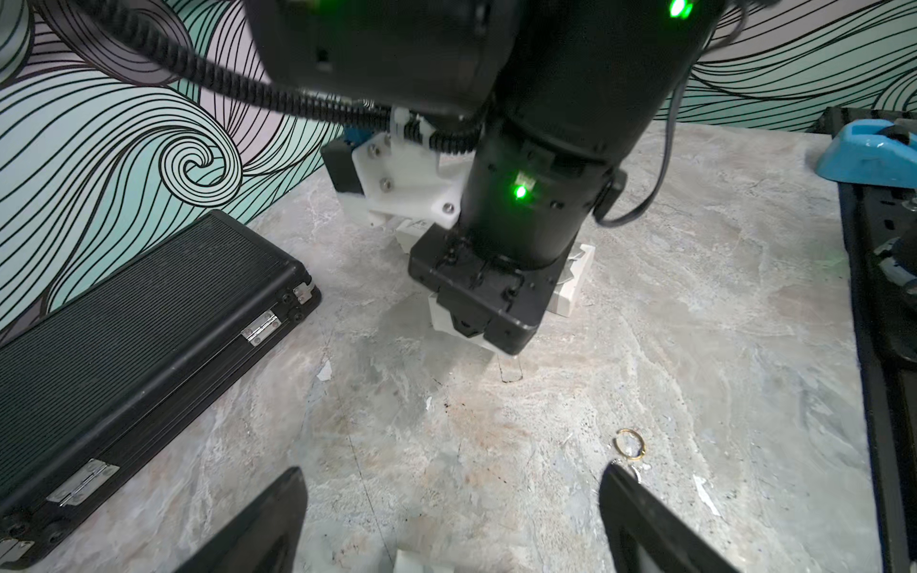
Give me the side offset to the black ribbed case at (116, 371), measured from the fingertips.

29.3 cm left

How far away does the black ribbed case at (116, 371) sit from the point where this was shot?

27.9 cm

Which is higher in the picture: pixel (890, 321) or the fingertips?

pixel (890, 321)

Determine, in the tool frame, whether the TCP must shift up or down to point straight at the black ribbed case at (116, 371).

down

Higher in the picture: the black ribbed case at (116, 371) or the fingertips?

the black ribbed case at (116, 371)

